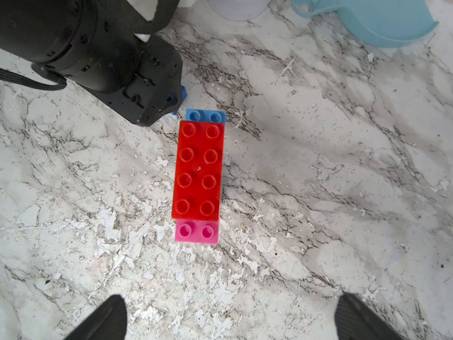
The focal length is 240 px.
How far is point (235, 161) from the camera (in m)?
0.299
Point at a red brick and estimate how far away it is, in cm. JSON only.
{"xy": [198, 169], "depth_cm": 16.0}
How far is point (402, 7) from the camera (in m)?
0.323
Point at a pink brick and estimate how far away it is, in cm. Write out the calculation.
Pixel: (196, 232)
Edge pixels: (175, 230), (218, 232)
Size in pixels = √((218 − 175)² + (232 − 230)²) = 43 px
Actual size ≈ 3.1 cm
Depth = focal length × actual size ÷ size in pixels = 240 × 3.1 ÷ 43 = 17.3 cm
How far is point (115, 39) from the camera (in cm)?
15.1
